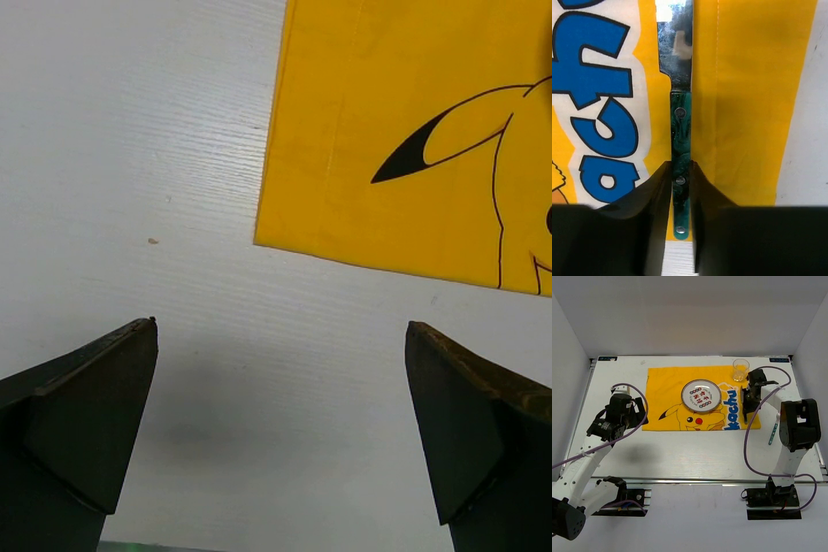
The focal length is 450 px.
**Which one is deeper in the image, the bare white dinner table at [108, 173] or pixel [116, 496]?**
the bare white dinner table at [108, 173]

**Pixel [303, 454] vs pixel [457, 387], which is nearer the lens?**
pixel [457, 387]

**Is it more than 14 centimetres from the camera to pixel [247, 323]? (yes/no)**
yes

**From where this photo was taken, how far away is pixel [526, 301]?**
32.7 centimetres

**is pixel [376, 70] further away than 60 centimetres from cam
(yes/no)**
no

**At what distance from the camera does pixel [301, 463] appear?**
31.9 centimetres

